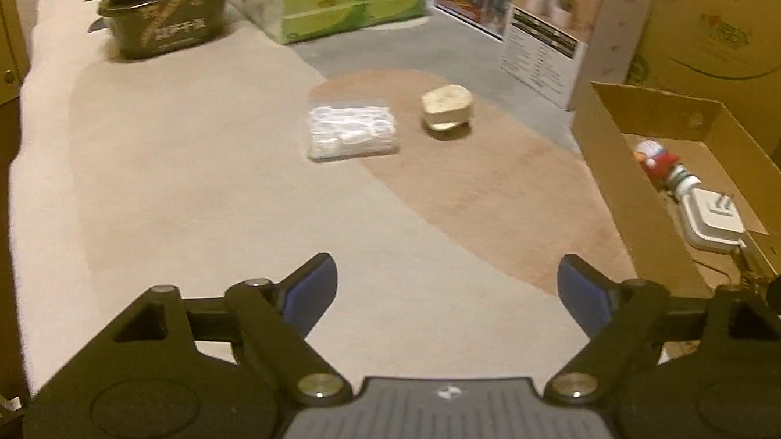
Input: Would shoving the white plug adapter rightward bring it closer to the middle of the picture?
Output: No
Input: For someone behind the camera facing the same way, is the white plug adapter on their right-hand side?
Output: Yes
